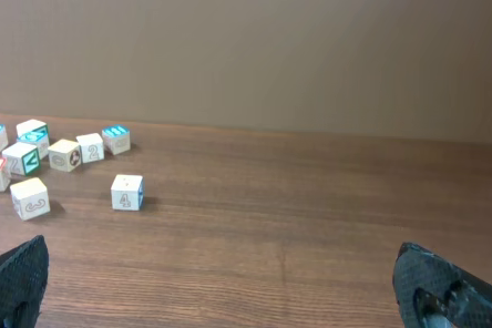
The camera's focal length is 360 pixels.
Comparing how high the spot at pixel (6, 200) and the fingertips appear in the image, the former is higher.
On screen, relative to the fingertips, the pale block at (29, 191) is higher.
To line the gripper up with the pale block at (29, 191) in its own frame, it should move 20.8 cm left and 15.0 cm down.
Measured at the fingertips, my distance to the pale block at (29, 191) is 35.6 cm.
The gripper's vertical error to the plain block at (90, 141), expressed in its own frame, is 15.3 cm down.
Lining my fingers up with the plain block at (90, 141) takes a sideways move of 18.4 cm left.
